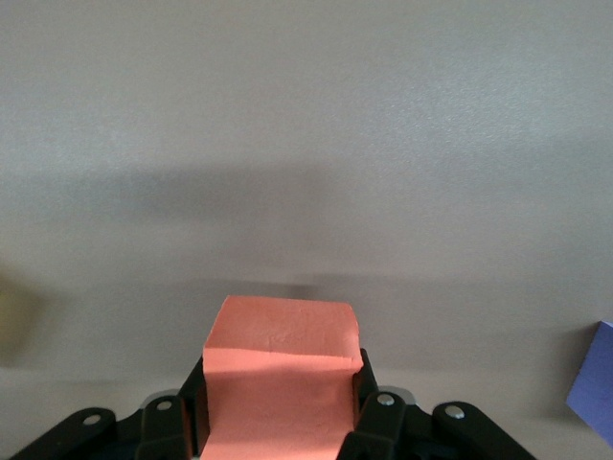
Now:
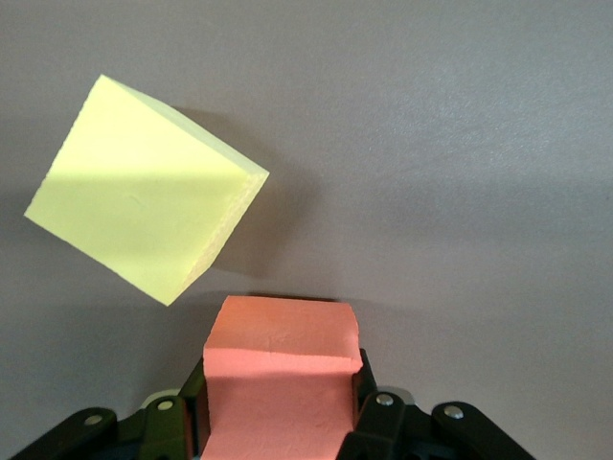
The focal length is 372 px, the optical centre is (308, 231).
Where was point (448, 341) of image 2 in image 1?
hidden
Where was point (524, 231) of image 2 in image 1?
[204, 330]
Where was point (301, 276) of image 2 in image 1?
[37, 369]
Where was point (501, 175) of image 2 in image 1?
[177, 289]
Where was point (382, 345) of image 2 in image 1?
hidden
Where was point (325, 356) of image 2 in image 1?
moved
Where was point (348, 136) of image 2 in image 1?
[54, 264]
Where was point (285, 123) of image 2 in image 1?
[4, 256]
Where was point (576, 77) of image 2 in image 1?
[220, 212]
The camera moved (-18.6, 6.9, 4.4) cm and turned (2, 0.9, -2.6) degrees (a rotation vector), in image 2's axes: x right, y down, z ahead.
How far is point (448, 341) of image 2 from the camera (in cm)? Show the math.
In image 1: hidden, so can't triangulate
Depth ≈ 20.2 cm
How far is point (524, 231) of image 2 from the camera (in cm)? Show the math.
In image 1: (204, 330)
Lens distortion: small
Without the rotation = (204, 330) rotated by (-2, -0.9, 2.6) degrees = (192, 339)
Disparity in x = 192 - 524 = -332 px
Pixels from centre = 192 - 308 = -116 px
Depth = (focal length * move right - pixels from centre * move ahead) / disparity = (372 * (-18.6) - (-116) * 4.4) / (-332) = (-6919.2 - (-510.4)) / (-332) = -6408.8 / (-332) = 19.3 cm
